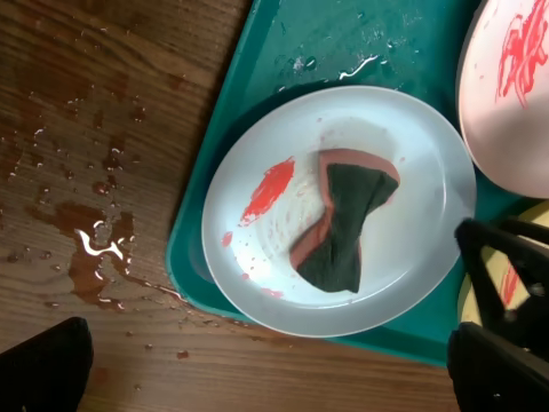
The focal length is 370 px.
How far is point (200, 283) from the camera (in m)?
0.268
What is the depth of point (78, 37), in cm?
20.2
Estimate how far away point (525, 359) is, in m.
0.072
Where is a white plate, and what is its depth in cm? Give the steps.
Location: (359, 118)
Edge pixels: (210, 266), (466, 156)
Apparent size = √((466 - 210)² + (266 - 156)²) = 279 px
Actual size ≈ 18.4 cm
Depth = focal length × actual size / apparent size = 370 × 18.4 / 279 = 24.4 cm
